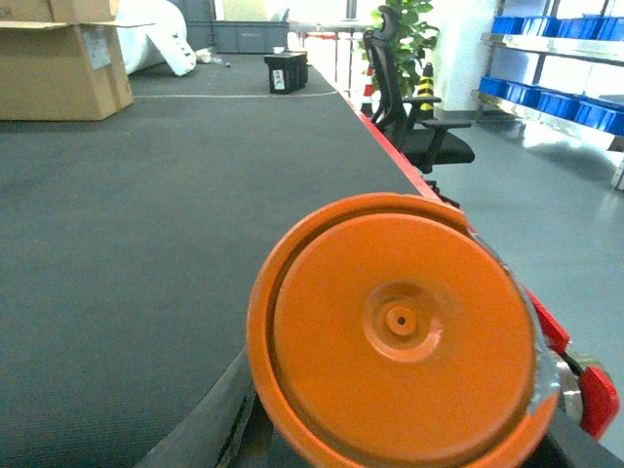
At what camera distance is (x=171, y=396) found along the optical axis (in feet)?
1.129

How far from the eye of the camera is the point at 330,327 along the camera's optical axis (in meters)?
0.065

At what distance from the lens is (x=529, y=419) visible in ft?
0.205

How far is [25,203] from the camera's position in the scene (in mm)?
670

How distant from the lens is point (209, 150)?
92.7 centimetres

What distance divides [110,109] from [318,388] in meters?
1.365

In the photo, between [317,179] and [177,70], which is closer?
[317,179]

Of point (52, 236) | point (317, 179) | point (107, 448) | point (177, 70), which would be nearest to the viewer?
point (107, 448)

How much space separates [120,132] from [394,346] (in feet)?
3.824

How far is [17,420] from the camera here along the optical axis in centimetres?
32.5

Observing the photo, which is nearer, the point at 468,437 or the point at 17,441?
the point at 468,437

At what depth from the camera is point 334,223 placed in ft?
0.216

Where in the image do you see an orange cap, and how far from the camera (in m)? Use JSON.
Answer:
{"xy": [395, 332], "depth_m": 0.065}

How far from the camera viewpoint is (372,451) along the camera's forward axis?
63mm

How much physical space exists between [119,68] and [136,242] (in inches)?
37.59

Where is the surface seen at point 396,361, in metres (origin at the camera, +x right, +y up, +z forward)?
(0.013, -0.019, 0.065)

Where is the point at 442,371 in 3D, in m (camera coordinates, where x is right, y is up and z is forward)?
(0.020, -0.021, 0.064)
